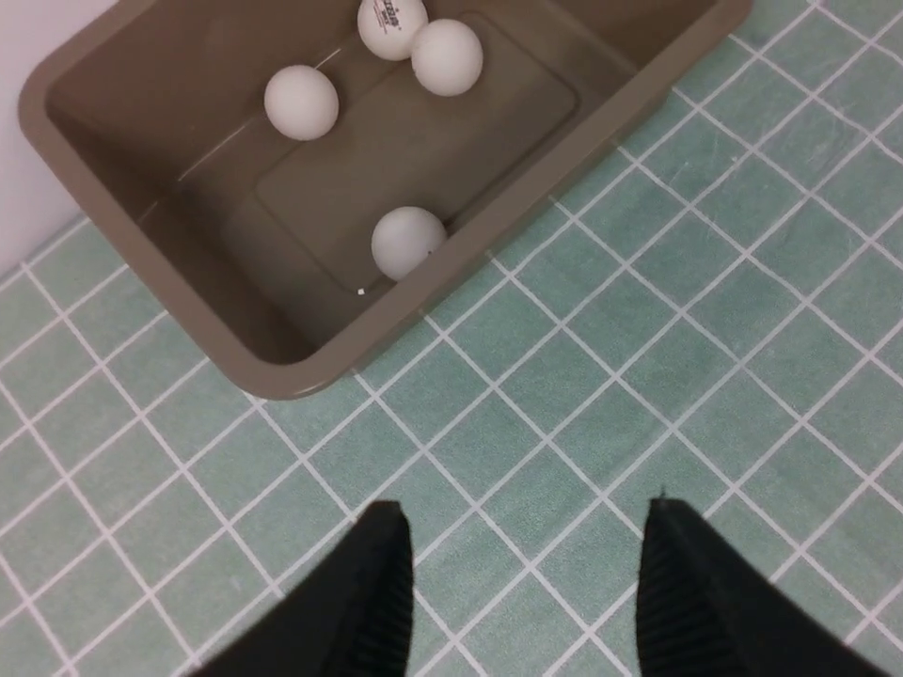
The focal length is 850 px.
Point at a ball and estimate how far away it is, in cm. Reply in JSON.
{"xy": [298, 97], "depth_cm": 45.4}
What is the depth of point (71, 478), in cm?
43.5
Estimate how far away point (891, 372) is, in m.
0.410
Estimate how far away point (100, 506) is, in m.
0.428
